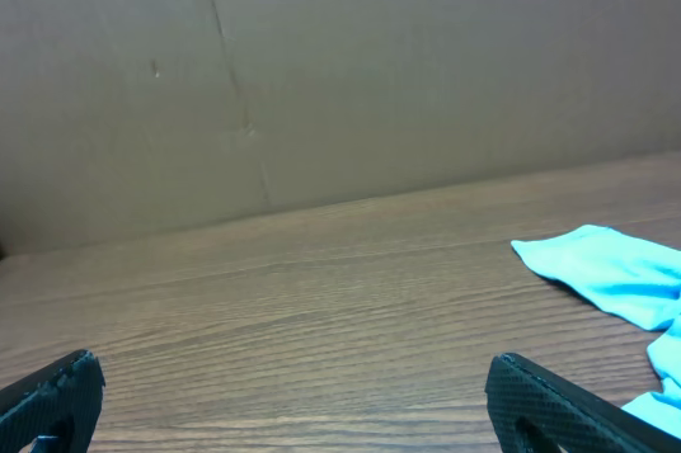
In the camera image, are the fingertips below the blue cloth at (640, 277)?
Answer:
Yes.
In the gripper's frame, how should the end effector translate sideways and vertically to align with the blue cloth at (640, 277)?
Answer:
Right 28.8 cm, down 11.1 cm.
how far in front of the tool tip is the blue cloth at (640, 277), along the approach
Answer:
22.1 cm.
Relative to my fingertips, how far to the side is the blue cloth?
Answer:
Right 28.8 cm.
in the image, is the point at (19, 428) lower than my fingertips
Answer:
Yes.
